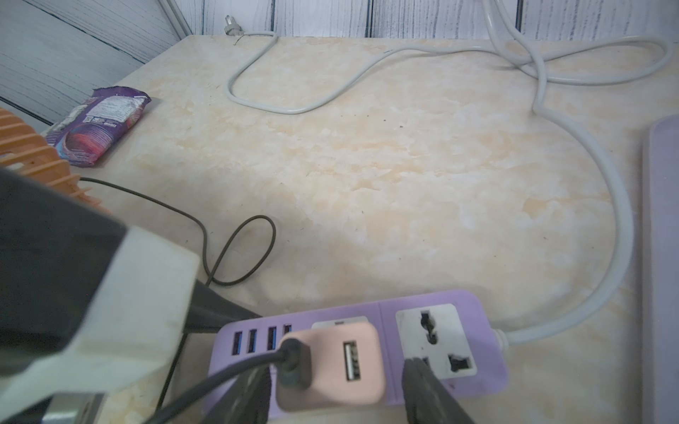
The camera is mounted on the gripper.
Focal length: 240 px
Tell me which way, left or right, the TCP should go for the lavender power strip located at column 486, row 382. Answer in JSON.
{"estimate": "right"}
